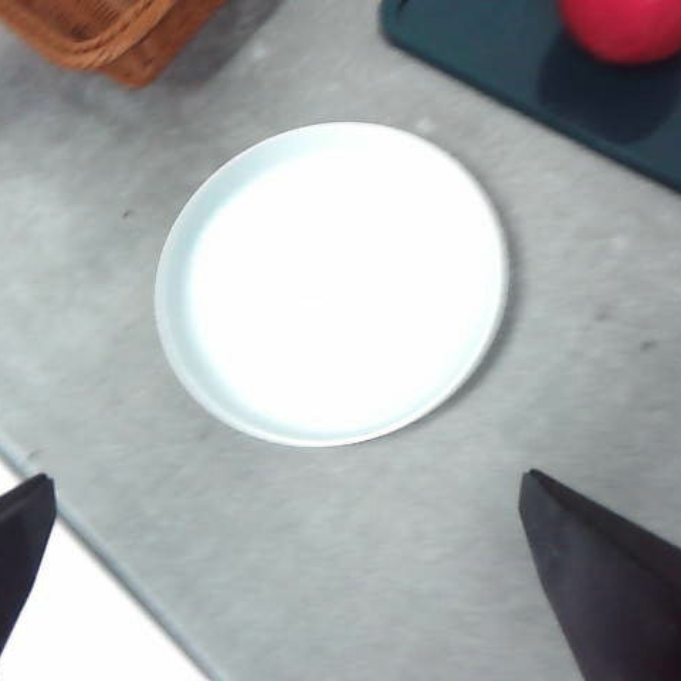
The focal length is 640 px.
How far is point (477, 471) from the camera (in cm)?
30.8
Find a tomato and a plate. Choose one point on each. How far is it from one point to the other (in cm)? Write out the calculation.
Tomato: pixel (636, 27), depth ≈ 31.5 cm
Plate: pixel (331, 283), depth ≈ 35.3 cm
Difference in the image plane ≈ 19.1 cm
Depth difference = 35.3 − 31.5 = 3.8 cm
Straight-line distance = √(difference in the image plane² + depth difference²) = √(19.1² + 3.8²) = 19.5 cm
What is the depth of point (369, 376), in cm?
33.1
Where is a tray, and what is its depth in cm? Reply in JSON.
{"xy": [561, 85], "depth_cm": 35.6}
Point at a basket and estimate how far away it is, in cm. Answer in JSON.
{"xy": [114, 30], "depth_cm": 37.3}
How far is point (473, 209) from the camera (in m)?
0.34
